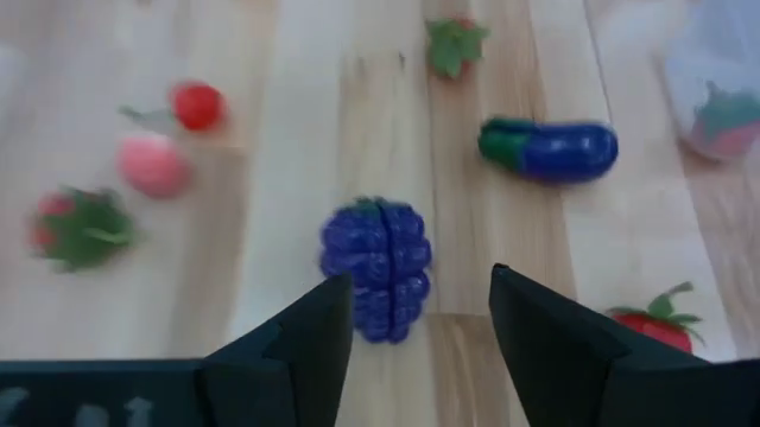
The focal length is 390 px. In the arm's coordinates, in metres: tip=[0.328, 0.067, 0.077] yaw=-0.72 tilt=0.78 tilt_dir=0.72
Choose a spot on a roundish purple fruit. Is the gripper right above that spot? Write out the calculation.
Roundish purple fruit: pixel (375, 243)
Spot straight below the gripper: (393, 317)
Gap right in the picture ≈ -0.010 m
Gap up in the picture ≈ 0.026 m
Picture right, in the arm's axes = (cos(yaw), sin(yaw)) = (cos(-0.72), sin(-0.72)) = (0.752, -0.659)
Picture up, in the arm's axes = (-sin(yaw), cos(yaw)) = (0.659, 0.752)
Move = gap right * picture right + gap up * picture up = -0.010 * (0.752, -0.659) + 0.026 * (0.659, 0.752) = (0.010, 0.026) m
Goal = tip + move = (0.328, 0.067) + (0.010, 0.026) = (0.338, 0.093) m
Length of the move = sqrt(0.010^2 + 0.026^2) = 0.028 m
Lined up (within 0.02 m)? 0.028 >= 0.02, so no
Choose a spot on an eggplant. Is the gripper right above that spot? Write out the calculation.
Eggplant: pixel (563, 153)
Spot straight below the gripper: (393, 317)
Gap right in the picture ≈ 0.091 m
Gap up in the picture ≈ 0.085 m
Picture right, in the arm's axes = (cos(yaw), sin(yaw)) = (cos(-0.72), sin(-0.72)) = (0.752, -0.659)
Picture up, in the arm's axes = (-sin(yaw), cos(yaw)) = (0.659, 0.752)
Move = gap right * picture right + gap up * picture up = 0.091 * (0.752, -0.659) + 0.085 * (0.659, 0.752) = (0.124, 0.004) m
Goal = tip + move = (0.328, 0.067) + (0.124, 0.004) = (0.452, 0.071) m
Length of the move = sqrt(0.124^2 + 0.004^2) = 0.124 m
Lined up (within 0.02 m)? 0.124 >= 0.02, so no
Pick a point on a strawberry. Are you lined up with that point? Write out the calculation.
Strawberry: pixel (663, 324)
Spot straight below the gripper: (393, 317)
Gap right in the picture ≈ 0.125 m
Gap up in the picture ≈ -0.001 m
Picture right, in the arm's axes = (cos(yaw), sin(yaw)) = (cos(-0.72), sin(-0.72)) = (0.752, -0.659)
Picture up, in the arm's axes = (-sin(yaw), cos(yaw)) = (0.659, 0.752)
Move = gap right * picture right + gap up * picture up = 0.125 * (0.752, -0.659) + (-0.001) * (0.659, 0.752) = (0.093, -0.083) m
Goal = tip + move = (0.328, 0.067) + (0.093, -0.083) = (0.421, -0.016) m
Length of the move = sqrt(0.093^2 + (-0.083)^2) = 0.125 m
Lined up (within 0.02 m)? 0.125 >= 0.02, so no
